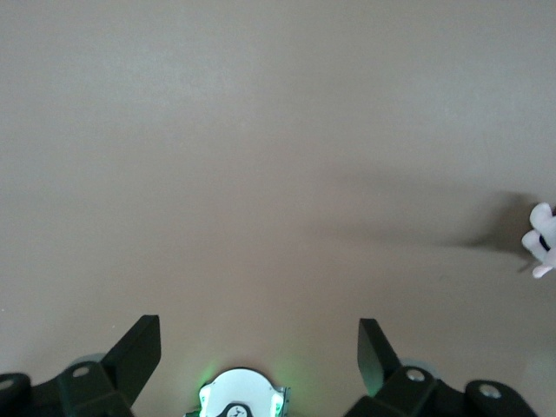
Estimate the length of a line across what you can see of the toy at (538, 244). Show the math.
Real size ≈ 14.0 cm
Endpoints: (538, 204), (538, 277)
Apparent size = 277 - 204 = 73 px
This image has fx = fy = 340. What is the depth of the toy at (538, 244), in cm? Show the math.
Depth = focal length · real size / apparent size = 340 · 14.0 / 73 = 65.2 cm
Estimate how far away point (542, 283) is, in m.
0.665
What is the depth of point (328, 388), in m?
0.725
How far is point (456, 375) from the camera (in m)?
0.716
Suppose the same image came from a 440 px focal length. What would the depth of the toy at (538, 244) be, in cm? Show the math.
Depth = focal length · real size / apparent size = 440 · 14.0 / 73 = 84.4 cm
